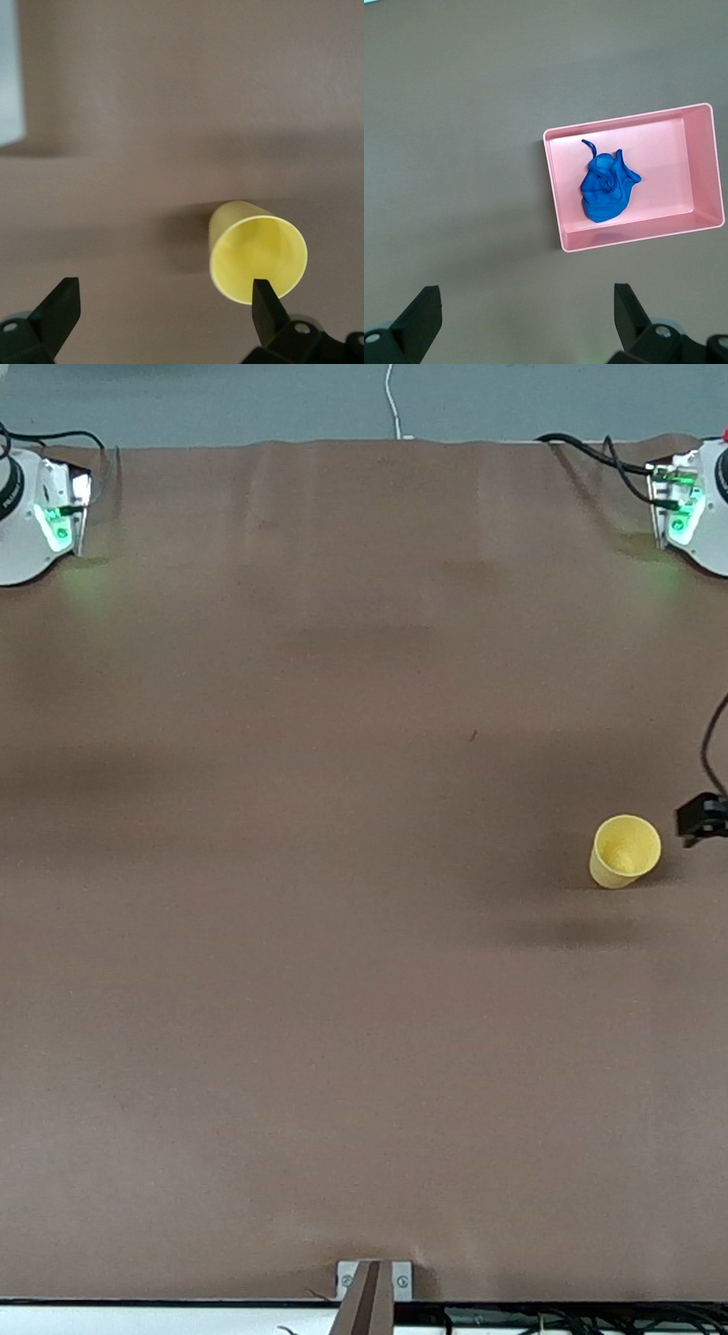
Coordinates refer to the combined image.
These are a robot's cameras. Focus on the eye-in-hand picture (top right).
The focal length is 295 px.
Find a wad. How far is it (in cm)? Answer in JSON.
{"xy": [606, 189], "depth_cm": 62.8}
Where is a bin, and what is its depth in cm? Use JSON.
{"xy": [704, 166], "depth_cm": 58.8}
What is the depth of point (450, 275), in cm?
67.8
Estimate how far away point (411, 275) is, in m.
0.679
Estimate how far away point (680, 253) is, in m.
0.667
